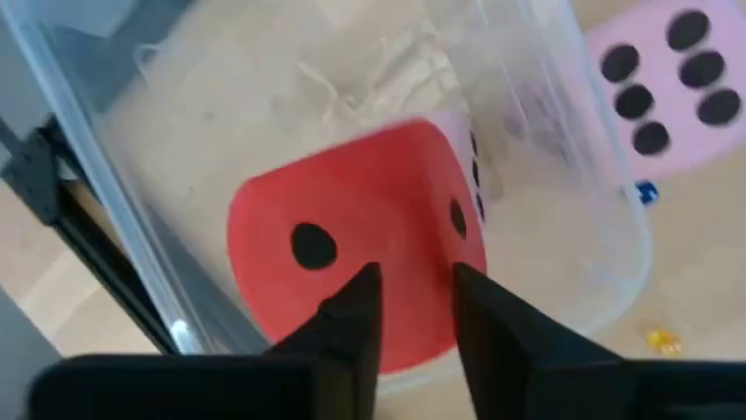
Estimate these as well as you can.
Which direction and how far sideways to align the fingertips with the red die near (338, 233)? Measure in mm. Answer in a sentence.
Relative to the jaws, the side-to-side position of the red die near (338, 233) is 21 millimetres left.

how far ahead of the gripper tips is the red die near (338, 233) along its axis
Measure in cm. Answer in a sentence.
The remaining forward travel before the fingers are even with the red die near (338, 233) is 0.9 centimetres.

